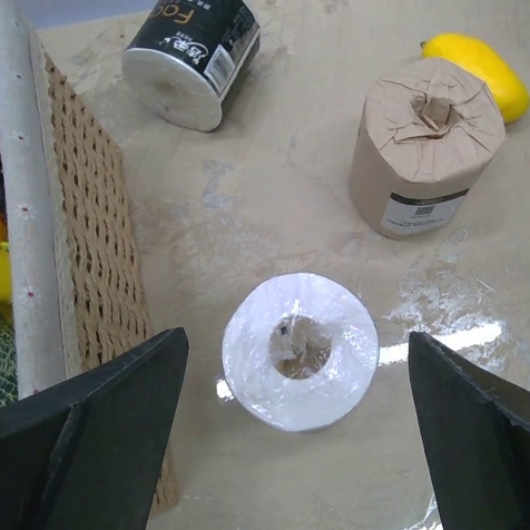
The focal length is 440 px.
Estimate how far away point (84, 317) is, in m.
0.264
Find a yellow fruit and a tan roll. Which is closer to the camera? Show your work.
Yellow fruit: pixel (464, 50), depth ~ 41.8 cm
Tan roll: pixel (432, 130), depth ~ 32.4 cm
Depths: 32.4 < 41.8
Closer: tan roll
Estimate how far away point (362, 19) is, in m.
0.509
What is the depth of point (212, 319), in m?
0.386
